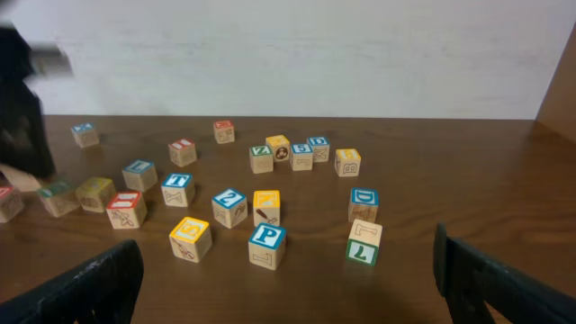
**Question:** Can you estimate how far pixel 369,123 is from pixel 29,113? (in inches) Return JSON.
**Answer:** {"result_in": 21.2}

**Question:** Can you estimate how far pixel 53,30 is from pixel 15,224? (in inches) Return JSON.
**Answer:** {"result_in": 15.1}

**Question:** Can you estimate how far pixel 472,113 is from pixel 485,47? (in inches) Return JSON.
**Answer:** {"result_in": 5.5}

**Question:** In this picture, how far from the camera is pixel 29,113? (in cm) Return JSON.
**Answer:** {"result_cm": 25.2}

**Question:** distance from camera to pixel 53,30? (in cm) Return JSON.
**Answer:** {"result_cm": 53.1}

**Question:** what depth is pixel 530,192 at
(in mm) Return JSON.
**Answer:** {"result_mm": 420}

